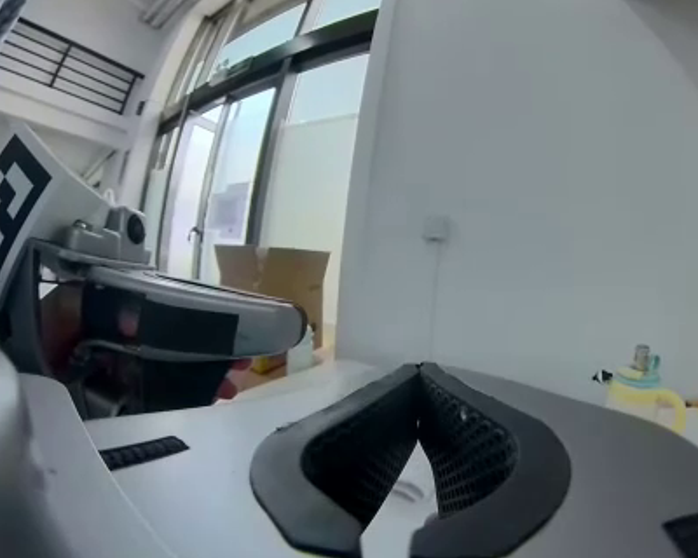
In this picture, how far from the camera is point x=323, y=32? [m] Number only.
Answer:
1.531
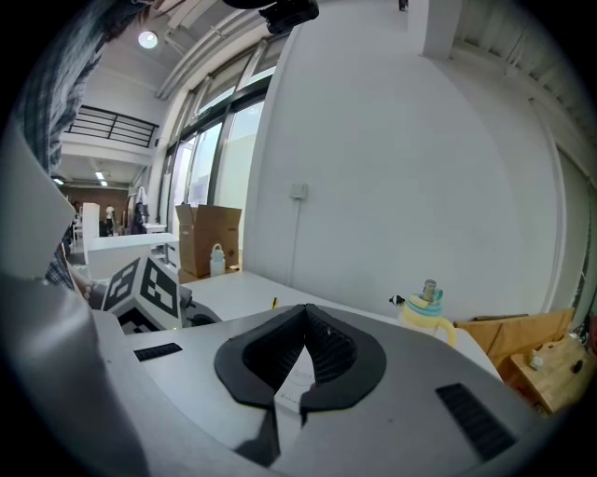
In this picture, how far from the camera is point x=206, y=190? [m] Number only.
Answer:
1.648
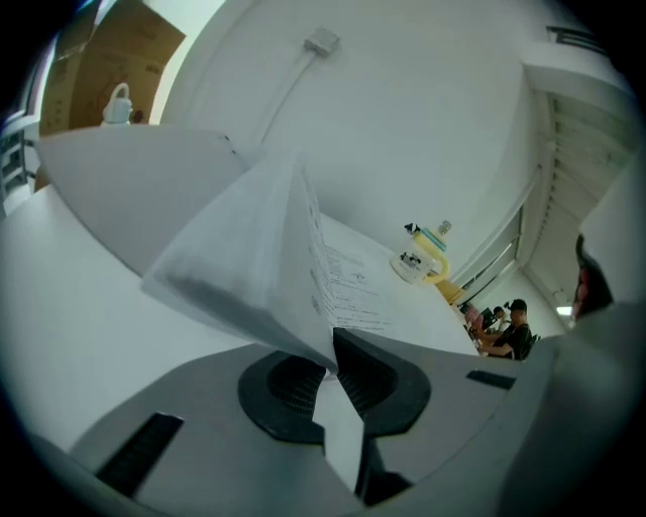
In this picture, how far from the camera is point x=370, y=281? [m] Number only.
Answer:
0.340
